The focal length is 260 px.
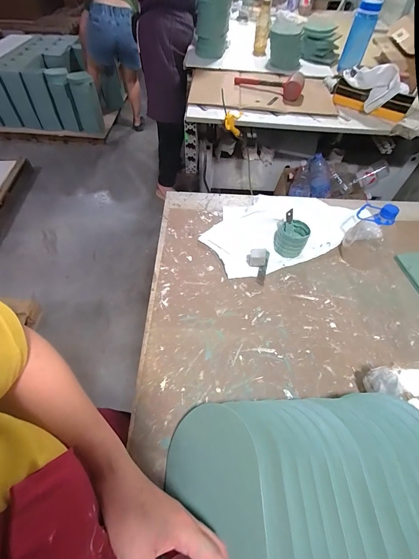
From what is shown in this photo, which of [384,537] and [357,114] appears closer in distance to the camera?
[384,537]

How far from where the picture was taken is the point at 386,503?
29.2cm

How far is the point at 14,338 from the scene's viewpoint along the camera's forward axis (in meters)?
0.253

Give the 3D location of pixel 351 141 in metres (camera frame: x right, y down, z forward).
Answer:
(0.782, -0.757, 1.474)

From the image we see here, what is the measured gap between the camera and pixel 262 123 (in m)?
1.110

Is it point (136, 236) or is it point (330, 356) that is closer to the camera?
point (330, 356)

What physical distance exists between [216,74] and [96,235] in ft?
4.133

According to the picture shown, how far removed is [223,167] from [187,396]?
4.798 ft

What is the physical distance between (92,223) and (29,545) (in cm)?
211.2

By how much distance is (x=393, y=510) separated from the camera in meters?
0.290

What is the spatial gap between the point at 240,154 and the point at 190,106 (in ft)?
1.583

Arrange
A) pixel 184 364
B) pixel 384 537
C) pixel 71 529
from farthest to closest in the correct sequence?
pixel 184 364
pixel 384 537
pixel 71 529

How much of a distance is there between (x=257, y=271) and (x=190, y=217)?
23.3 cm

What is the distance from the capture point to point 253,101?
3.889 ft

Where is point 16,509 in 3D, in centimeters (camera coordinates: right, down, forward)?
(-11.5, 13.7, 15.5)

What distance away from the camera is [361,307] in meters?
0.554

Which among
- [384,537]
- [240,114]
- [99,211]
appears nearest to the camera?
[384,537]

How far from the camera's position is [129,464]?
257 mm

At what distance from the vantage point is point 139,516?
232mm

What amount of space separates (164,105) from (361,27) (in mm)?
1095

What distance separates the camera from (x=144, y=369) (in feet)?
1.495

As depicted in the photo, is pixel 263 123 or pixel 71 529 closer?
pixel 71 529

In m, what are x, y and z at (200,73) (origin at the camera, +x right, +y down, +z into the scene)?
(-0.048, -1.021, 1.330)
